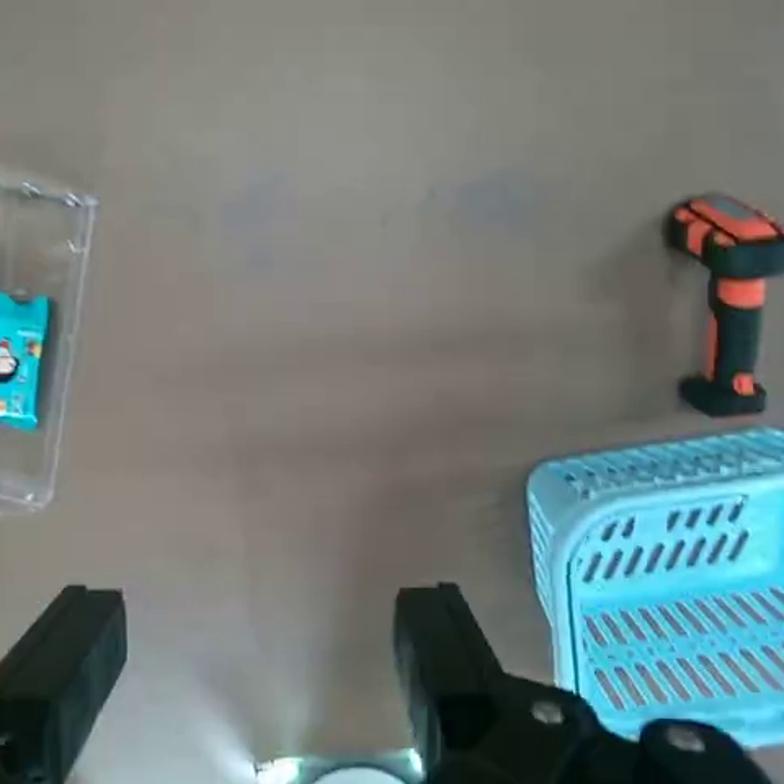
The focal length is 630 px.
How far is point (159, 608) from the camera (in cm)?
69.4
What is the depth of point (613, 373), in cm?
62.2
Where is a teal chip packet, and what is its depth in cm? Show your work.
Pixel: (17, 319)
Edges: (5, 423), (21, 298)
Span in pixels = sqrt((21 - 5)^2 + (423 - 298)^2) = 126 px
Physical span: about 11.9 cm
Distance from the camera = focal length * physical span / span in pixels = 630 * 11.9 / 126 = 59.5 cm
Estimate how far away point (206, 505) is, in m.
0.663
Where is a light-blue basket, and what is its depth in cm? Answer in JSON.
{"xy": [678, 547], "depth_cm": 66.4}
